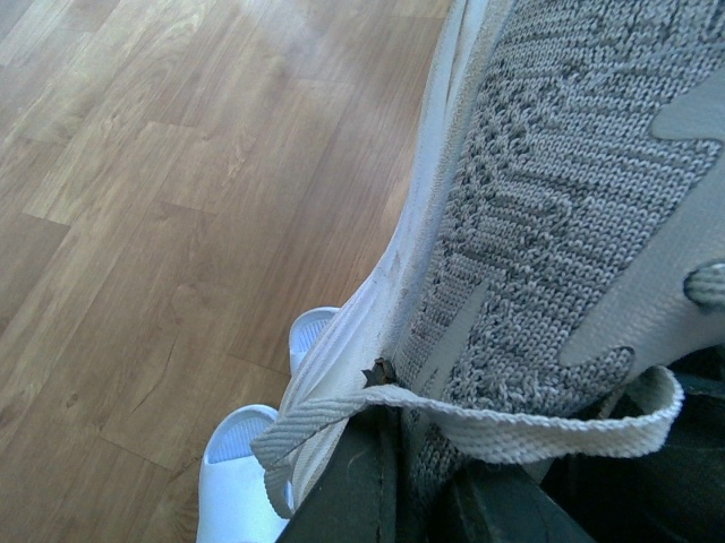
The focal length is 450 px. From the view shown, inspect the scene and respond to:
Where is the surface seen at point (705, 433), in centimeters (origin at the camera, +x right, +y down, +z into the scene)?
(5.7, 2.6, 7.4)

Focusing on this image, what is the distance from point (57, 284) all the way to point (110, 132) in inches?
11.11

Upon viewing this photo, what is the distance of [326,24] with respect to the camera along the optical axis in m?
0.74

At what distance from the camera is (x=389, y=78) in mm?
660

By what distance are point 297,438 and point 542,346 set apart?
48 millimetres

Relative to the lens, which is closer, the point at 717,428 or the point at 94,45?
the point at 717,428

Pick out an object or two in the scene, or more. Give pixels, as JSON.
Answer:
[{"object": "slide", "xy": [238, 474]}]

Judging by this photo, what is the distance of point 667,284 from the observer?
61 mm

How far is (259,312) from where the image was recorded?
0.57 m

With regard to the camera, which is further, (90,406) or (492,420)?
(90,406)

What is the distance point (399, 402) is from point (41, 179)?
922 mm

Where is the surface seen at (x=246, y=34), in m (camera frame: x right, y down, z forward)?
(-0.203, -0.429, 0.788)

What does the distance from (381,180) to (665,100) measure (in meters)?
0.54

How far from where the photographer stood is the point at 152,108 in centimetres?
77.4

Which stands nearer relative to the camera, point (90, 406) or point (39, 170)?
point (90, 406)

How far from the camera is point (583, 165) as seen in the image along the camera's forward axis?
69 millimetres

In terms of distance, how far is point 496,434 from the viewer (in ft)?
0.20

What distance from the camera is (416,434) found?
0.07 m
